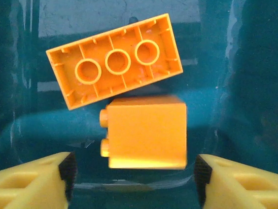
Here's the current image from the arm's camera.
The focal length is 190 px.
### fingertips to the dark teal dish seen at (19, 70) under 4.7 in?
Yep.

